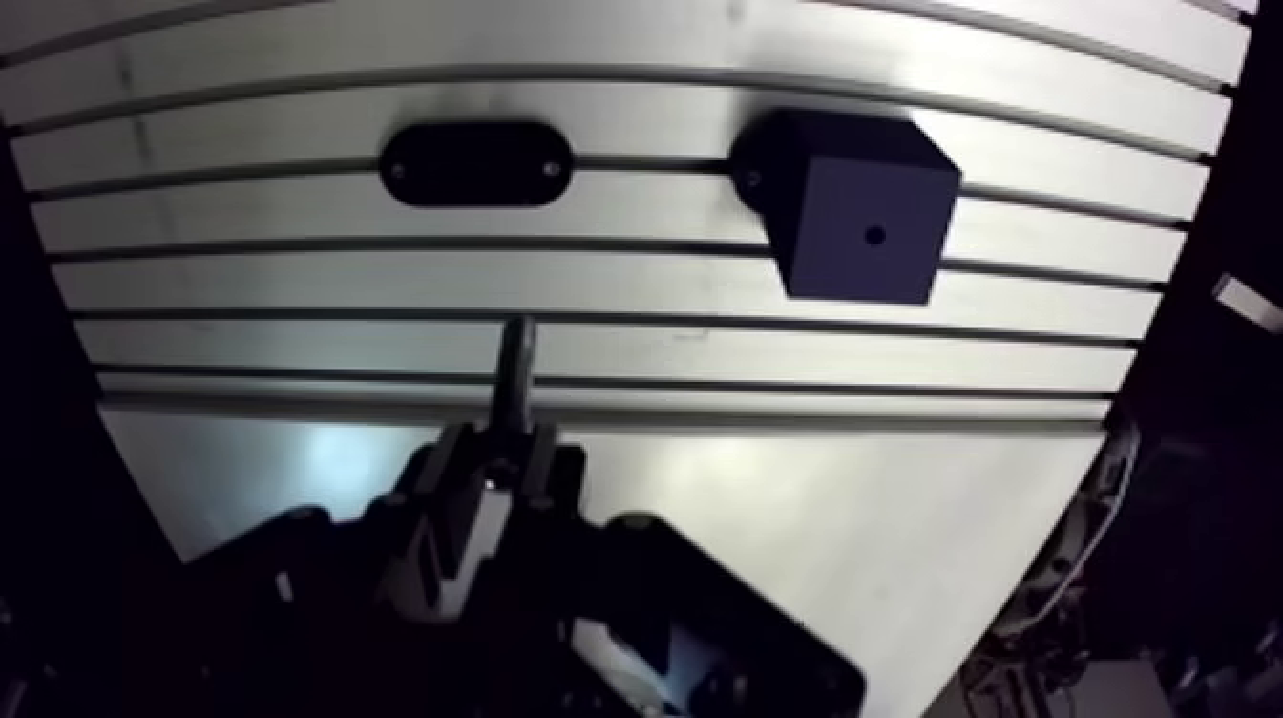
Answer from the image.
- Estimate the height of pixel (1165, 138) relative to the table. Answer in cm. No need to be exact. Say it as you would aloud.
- Zero centimetres
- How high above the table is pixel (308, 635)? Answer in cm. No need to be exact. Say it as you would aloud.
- Thirty-two centimetres
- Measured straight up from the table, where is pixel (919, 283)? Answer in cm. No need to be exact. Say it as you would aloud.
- Seven centimetres
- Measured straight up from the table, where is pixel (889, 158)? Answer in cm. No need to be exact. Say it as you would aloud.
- Six centimetres
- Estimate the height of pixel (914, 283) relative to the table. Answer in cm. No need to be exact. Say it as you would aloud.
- Seven centimetres
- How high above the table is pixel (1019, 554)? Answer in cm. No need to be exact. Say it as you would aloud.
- Zero centimetres
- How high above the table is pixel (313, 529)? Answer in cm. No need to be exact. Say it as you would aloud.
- Twenty-nine centimetres
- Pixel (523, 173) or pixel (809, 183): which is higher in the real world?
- Pixel (809, 183)
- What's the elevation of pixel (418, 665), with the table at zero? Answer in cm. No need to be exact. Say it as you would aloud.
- Thirty-two centimetres
